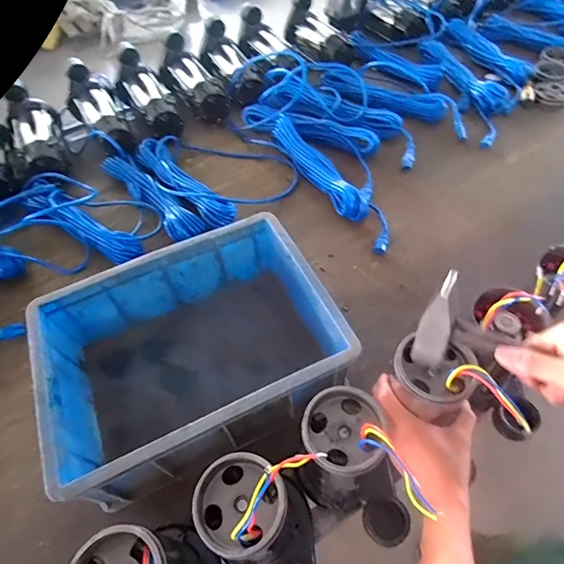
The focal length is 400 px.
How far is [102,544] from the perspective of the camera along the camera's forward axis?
0.390 metres

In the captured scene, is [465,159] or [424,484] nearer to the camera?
[424,484]

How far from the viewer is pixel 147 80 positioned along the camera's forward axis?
1098 millimetres

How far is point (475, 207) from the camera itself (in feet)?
2.930

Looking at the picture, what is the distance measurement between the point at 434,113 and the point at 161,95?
720mm

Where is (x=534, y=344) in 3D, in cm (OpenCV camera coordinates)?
(23.8, 5.9, 37.9)

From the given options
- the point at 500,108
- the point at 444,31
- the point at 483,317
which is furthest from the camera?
the point at 444,31

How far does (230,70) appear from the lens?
1.146 metres

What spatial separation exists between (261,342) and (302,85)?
69.8 cm

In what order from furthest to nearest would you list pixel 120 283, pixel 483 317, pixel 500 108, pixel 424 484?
1. pixel 500 108
2. pixel 120 283
3. pixel 483 317
4. pixel 424 484

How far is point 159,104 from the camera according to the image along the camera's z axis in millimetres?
1023

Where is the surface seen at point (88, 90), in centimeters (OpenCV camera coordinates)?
(-51.8, -51.1, 107.4)

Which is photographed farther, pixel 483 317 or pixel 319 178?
pixel 319 178

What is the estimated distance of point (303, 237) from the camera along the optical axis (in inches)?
32.39

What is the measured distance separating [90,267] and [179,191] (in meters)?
0.249

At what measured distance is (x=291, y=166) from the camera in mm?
970

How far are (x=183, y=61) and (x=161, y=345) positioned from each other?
861 mm

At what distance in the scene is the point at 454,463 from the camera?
44.8 centimetres

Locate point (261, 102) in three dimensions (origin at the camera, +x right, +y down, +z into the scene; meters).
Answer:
(-0.053, -0.466, 1.044)

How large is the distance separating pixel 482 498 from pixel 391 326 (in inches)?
33.79

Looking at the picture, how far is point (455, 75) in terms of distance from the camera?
110.7cm

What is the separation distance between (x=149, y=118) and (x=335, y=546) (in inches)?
50.09

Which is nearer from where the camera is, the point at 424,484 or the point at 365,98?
the point at 424,484
